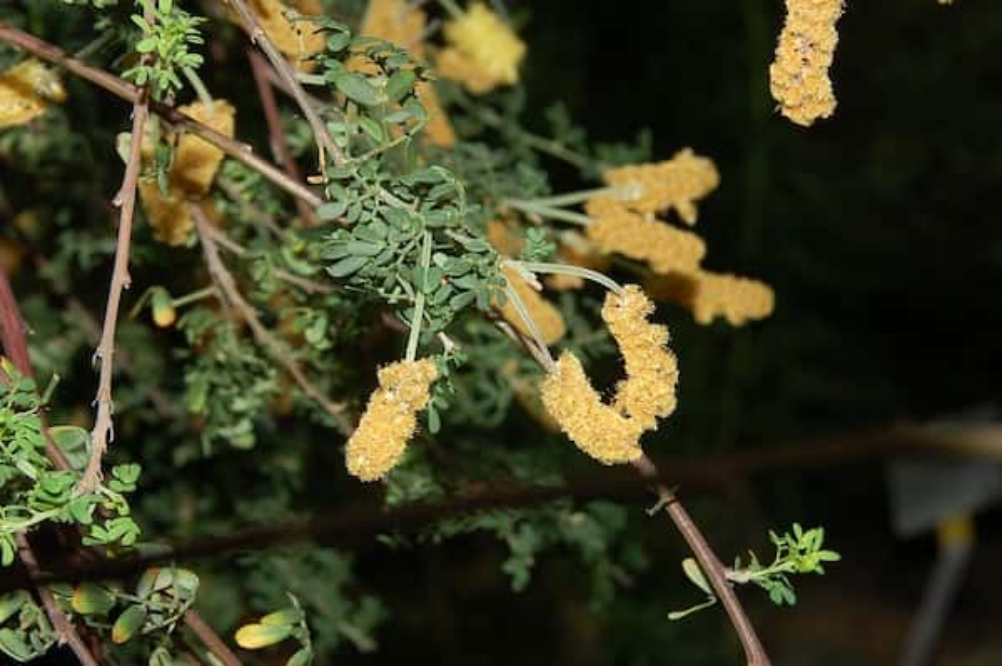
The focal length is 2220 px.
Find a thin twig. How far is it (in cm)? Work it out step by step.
Pixel: (114, 296)
Opposite edges: (91, 489), (151, 12)
Apparent size = sqrt((151 - 91)^2 + (489 - 12)^2) = 481 px
Actual size: about 9.7 cm
Depth = focal length * actual size / apparent size = 2220 * 9.7 / 481 = 44.8 cm
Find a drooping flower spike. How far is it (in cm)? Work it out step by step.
Pixel: (389, 418)
Opposite edges: (359, 478), (421, 359)
Apparent size = sqrt((421 - 359)^2 + (478 - 359)^2) = 134 px
Actual size: about 2.6 cm
Depth = focal length * actual size / apparent size = 2220 * 2.6 / 134 = 43.1 cm
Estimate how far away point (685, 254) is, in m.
0.559
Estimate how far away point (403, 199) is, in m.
0.459
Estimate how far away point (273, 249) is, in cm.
57.8
